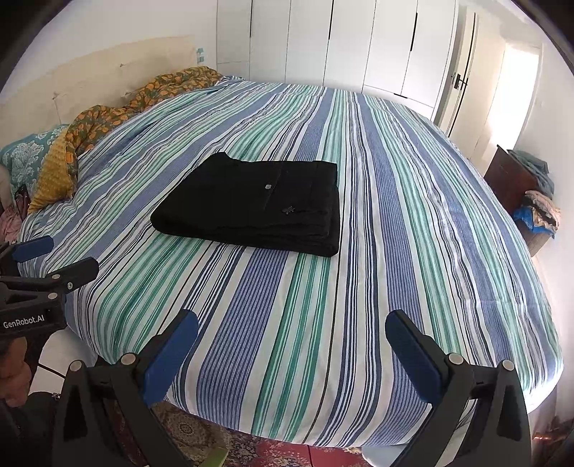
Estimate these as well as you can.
Operator: Judging by depth only, is the spot at pixel column 203, row 393 nearer to the viewer than the spot at pixel column 229, row 144?
Robot: Yes.
Operator: Estimate the real-world distance between the spot at pixel column 348, row 368 and the spot at pixel column 203, row 393. Give it in m.
Robot: 0.163
Operator: If you measured from the camera, would the striped sheet @ column 395, row 252 or the spot at pixel column 348, row 368 be closer?
Robot: spot at pixel column 348, row 368
Operator: Out of the spot at pixel column 339, row 342 and the spot at pixel column 431, row 286, which is closer in?
Robot: spot at pixel column 339, row 342
Operator: I'm trying to tell which is farther from the camera, the spot at pixel column 303, row 364 or the spot at pixel column 336, row 309.
Robot: spot at pixel column 336, row 309
